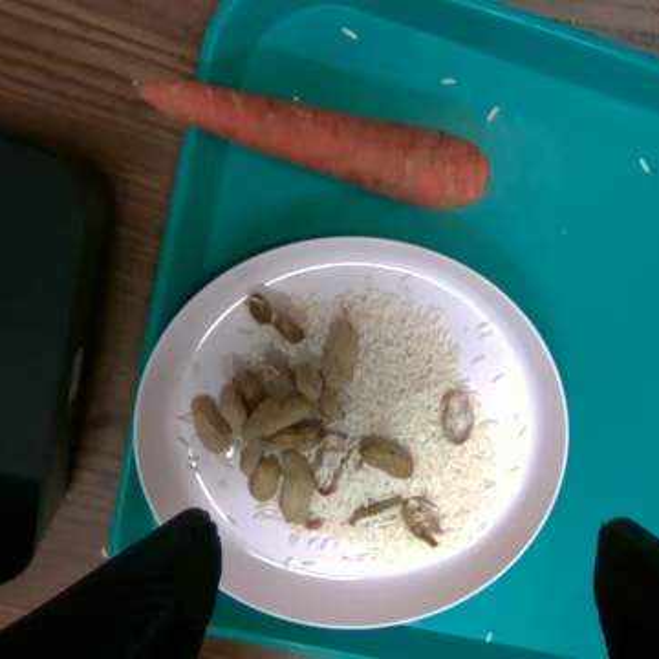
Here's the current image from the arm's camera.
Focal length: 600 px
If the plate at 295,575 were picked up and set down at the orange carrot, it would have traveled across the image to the right.
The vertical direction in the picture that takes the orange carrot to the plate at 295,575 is down.
